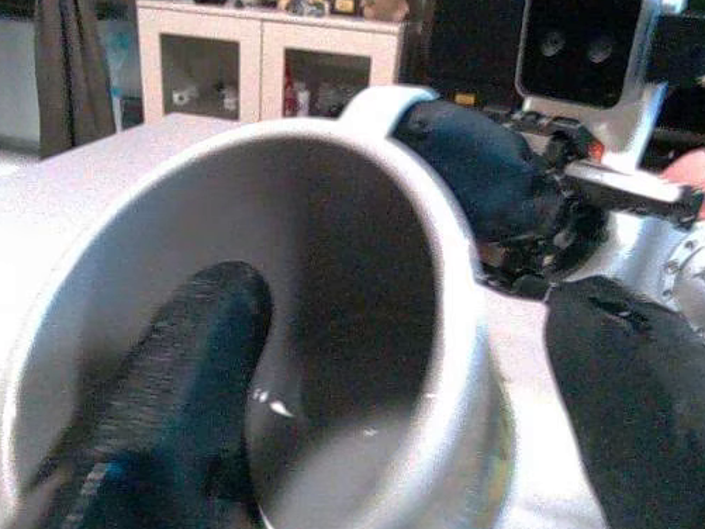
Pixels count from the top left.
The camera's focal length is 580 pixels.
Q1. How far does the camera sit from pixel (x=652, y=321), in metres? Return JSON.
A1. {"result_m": 0.074}

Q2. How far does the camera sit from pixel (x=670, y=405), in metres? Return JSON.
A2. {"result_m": 0.065}

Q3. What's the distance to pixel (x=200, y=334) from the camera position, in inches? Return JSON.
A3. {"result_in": 2.8}

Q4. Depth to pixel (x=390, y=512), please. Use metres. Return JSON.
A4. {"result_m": 0.068}

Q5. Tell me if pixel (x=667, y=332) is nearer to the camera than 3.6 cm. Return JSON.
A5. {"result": false}

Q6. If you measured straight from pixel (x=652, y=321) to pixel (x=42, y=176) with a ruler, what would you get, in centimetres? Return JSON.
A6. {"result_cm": 79.4}

